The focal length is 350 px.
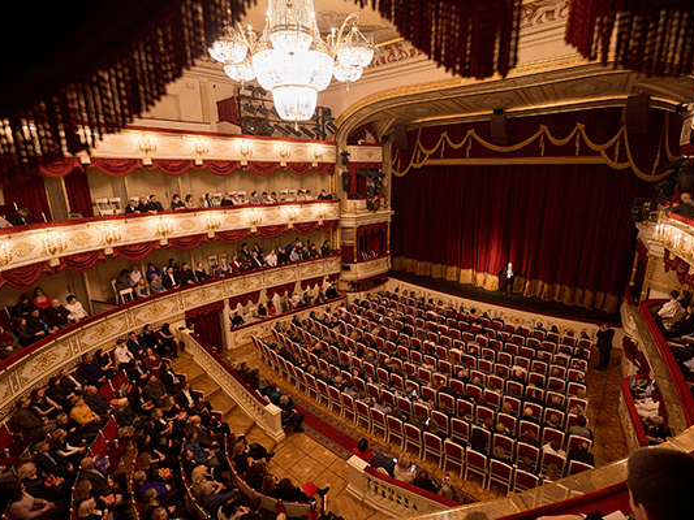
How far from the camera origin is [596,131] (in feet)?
37.3

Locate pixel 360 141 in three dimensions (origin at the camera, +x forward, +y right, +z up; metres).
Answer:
(15.67, 0.58, 5.26)

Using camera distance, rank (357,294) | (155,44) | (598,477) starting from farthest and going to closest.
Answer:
(357,294), (598,477), (155,44)

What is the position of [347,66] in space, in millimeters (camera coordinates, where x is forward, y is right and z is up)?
(5614, 2, 3059)

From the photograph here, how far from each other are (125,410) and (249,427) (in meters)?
2.39

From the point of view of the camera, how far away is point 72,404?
6.46 metres

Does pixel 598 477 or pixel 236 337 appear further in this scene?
pixel 236 337

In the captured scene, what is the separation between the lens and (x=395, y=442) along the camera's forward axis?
292 inches

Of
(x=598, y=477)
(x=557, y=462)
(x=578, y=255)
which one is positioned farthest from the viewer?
(x=578, y=255)

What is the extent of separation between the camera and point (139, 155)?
33.0 ft

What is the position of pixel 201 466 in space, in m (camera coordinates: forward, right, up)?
(5.00, -2.04, -2.89)

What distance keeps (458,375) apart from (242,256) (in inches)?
343

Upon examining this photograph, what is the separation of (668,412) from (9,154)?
744cm

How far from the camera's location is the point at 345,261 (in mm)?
15455

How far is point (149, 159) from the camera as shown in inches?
403

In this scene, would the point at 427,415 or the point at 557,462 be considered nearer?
the point at 557,462

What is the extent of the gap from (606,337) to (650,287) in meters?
1.72

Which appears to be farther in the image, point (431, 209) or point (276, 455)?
point (431, 209)

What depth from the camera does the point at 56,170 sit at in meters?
8.10

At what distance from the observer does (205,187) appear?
13.1 meters

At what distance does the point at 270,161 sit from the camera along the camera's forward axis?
1309cm

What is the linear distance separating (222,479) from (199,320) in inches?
268

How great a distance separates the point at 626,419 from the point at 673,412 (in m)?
2.16
